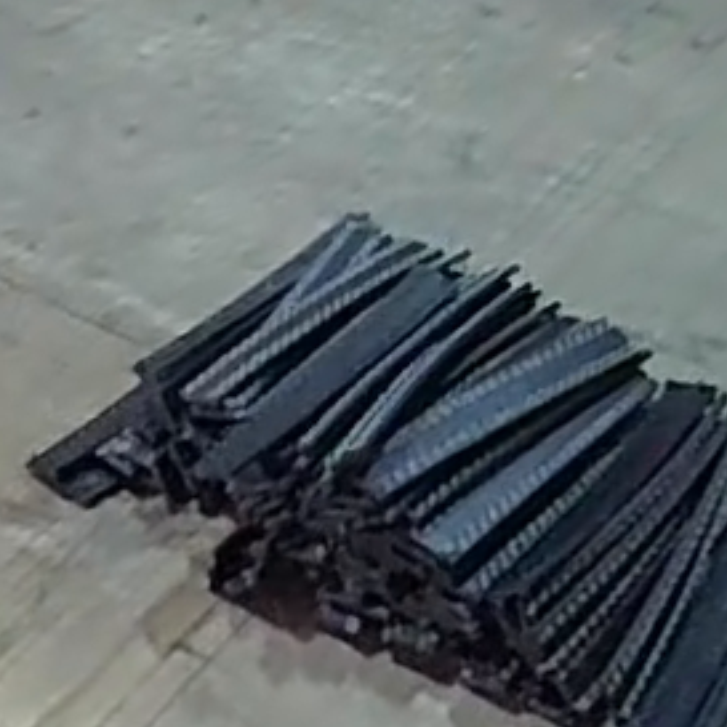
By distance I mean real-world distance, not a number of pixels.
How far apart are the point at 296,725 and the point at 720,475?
0.12 meters

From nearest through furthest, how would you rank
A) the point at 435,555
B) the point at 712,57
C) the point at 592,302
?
1. the point at 435,555
2. the point at 592,302
3. the point at 712,57

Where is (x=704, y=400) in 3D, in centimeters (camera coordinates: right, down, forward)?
(8.6, 0.9, 39.6)

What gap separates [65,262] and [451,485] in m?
0.17

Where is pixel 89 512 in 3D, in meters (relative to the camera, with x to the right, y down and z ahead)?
(-0.069, 0.037, 0.386)

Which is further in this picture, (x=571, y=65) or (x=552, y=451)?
(x=571, y=65)

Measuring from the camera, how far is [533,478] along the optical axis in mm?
369

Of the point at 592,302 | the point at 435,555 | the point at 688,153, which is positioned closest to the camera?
the point at 435,555

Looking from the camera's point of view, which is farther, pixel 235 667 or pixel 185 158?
pixel 185 158

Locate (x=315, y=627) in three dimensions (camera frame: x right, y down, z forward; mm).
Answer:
(-11, 61, 363)

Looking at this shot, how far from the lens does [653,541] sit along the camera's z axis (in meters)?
0.37

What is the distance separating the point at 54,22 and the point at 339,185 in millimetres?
157

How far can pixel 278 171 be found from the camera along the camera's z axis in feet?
1.68

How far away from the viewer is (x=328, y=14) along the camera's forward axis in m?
0.60

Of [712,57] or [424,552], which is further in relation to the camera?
[712,57]

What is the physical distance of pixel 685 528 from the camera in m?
0.38

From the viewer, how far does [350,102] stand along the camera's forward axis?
55.2 centimetres

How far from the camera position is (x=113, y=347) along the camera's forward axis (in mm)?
437

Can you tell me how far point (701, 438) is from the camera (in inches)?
15.33

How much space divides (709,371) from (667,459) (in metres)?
0.08

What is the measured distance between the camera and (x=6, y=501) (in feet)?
1.27

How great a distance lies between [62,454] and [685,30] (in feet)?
1.13

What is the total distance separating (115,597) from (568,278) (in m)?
0.19
